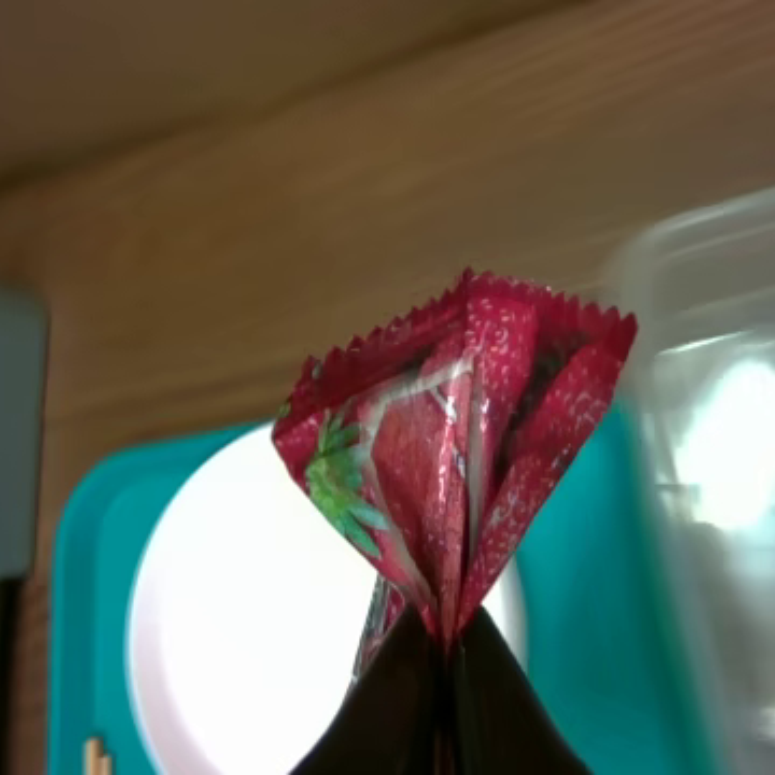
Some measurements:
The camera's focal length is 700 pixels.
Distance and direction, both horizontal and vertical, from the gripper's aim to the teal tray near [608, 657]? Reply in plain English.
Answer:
6.4 centimetres to the right and 13.9 centimetres down, then it's aligned.
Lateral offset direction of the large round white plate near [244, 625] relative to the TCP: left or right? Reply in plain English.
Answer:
For the large round white plate, it's left.
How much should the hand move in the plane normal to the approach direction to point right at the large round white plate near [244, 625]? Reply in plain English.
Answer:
Aligning the claw with the large round white plate near [244, 625] in the gripper frame takes 9.1 centimetres to the left and 16.0 centimetres down.
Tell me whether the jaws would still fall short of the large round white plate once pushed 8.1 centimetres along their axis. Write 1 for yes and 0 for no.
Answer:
1
